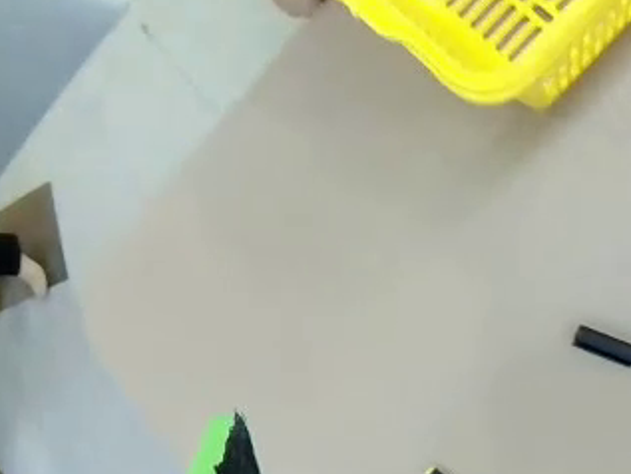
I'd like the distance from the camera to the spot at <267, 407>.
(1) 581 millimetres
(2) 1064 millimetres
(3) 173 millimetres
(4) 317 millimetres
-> (1)
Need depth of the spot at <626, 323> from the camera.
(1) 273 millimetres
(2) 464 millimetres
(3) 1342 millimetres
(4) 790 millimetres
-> (2)
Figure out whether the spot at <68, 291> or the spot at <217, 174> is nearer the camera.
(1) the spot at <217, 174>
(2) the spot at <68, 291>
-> (1)
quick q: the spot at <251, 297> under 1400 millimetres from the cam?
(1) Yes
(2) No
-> (1)
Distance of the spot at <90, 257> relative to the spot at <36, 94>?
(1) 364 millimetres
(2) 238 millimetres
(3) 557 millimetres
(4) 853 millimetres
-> (3)
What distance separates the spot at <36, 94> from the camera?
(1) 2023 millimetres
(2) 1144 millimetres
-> (1)
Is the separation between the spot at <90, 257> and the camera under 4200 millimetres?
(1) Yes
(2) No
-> (1)
